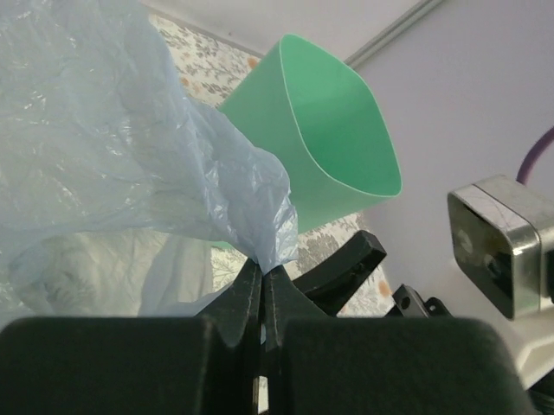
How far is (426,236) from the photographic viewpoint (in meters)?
0.891

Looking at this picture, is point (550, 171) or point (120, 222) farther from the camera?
point (550, 171)

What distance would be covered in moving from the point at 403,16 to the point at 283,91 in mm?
699

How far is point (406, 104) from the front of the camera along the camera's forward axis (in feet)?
3.050

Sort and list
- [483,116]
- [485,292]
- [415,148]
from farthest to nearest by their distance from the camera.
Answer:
[415,148], [483,116], [485,292]

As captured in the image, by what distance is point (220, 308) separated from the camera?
0.089m

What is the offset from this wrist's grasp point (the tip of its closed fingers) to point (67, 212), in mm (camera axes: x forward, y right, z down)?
(-5, -77, -19)

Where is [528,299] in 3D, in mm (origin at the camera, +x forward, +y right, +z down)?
(129, 87, 32)

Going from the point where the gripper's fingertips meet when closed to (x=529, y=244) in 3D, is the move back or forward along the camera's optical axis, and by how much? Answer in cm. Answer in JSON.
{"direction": "back", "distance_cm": 2.8}

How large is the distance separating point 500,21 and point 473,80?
126 mm

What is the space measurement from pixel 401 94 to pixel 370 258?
0.854 meters

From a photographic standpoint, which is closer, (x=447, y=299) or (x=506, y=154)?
(x=447, y=299)

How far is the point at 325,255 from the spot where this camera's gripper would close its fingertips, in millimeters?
623

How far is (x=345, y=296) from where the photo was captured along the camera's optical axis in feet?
0.637

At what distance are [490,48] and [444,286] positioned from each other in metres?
0.828

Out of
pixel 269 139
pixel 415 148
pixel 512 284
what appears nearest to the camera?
pixel 512 284

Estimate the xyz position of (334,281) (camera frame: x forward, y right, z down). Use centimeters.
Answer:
(19.0, 2.9, 3.8)

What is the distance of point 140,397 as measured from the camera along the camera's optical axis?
29mm

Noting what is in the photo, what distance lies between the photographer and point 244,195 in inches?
4.21

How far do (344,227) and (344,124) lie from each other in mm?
320

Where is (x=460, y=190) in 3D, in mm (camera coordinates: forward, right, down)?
(154, 76, -7)

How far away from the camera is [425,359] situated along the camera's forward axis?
3.2 centimetres

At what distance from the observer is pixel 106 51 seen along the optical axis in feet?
0.451

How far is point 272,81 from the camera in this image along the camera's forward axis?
1.339ft

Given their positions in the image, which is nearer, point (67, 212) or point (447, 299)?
point (67, 212)

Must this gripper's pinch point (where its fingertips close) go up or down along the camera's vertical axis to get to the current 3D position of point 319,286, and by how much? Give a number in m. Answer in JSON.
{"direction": "down", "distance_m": 0.020}

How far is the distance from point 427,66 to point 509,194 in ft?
2.849
